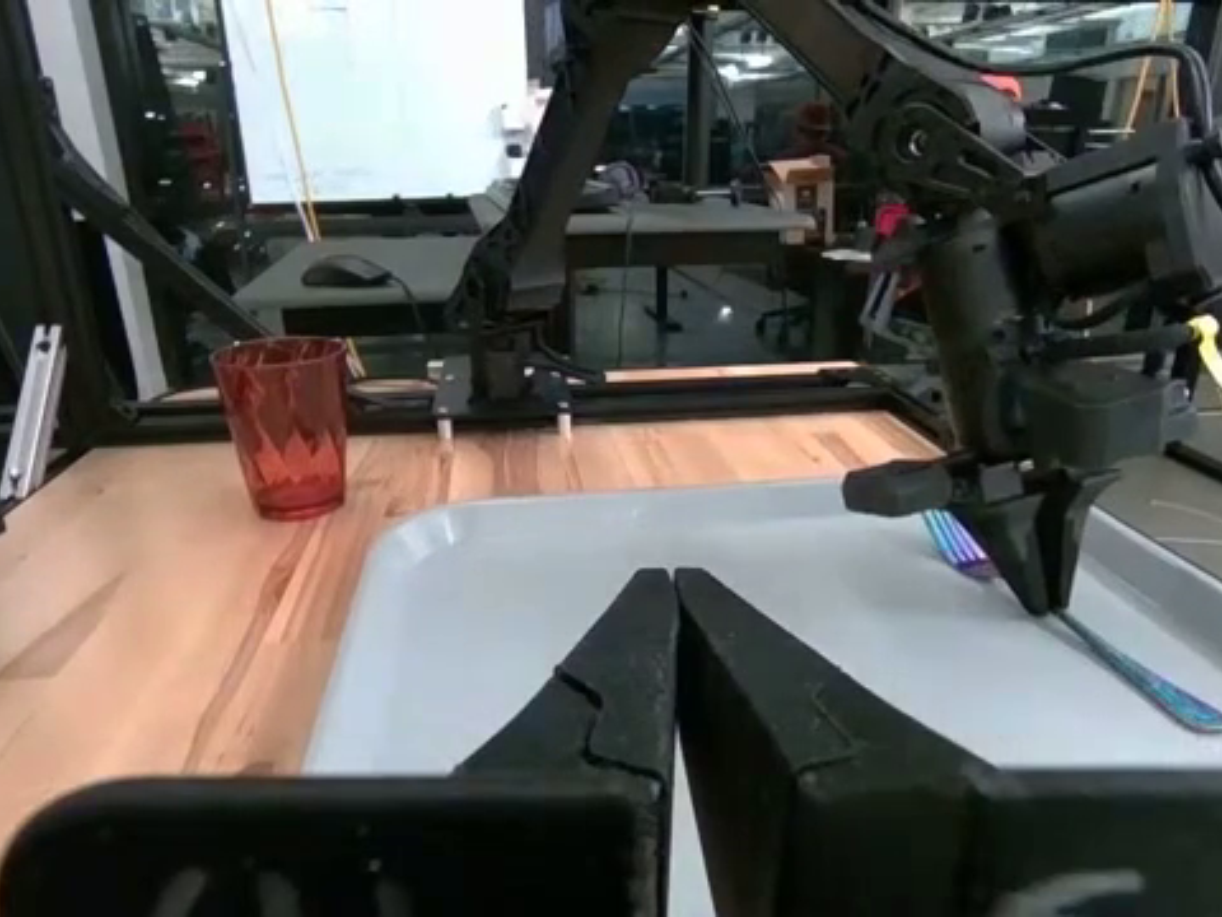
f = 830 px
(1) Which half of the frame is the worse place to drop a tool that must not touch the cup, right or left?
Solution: Left
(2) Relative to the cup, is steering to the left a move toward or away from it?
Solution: Toward
